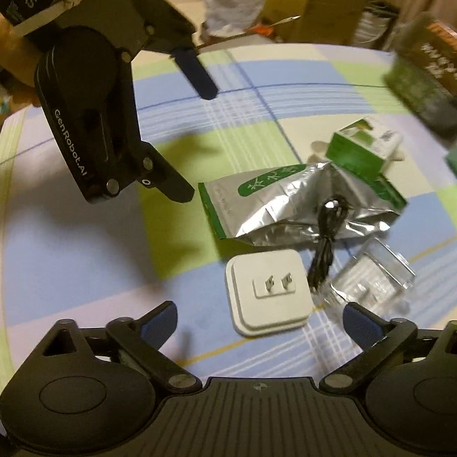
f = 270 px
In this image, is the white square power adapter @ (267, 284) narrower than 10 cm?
yes
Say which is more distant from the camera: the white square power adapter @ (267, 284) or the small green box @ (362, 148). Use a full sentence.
Comparing the white square power adapter @ (267, 284) with the small green box @ (362, 148), the object at greater depth is the small green box.
